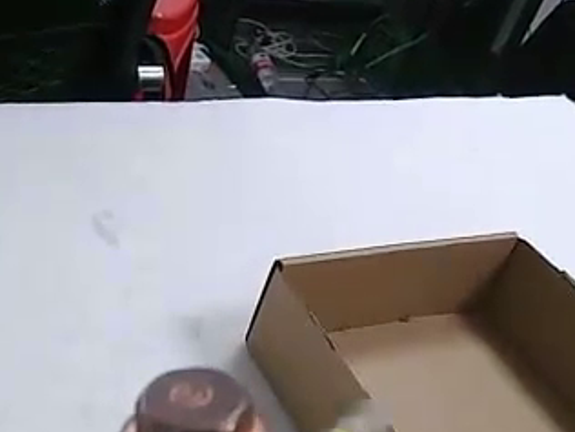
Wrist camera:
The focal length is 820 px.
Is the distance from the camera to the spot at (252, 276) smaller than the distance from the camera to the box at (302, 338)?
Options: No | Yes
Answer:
No
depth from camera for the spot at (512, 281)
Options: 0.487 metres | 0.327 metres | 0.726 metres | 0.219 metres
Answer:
0.487 metres
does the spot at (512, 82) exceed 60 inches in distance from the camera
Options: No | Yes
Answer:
Yes
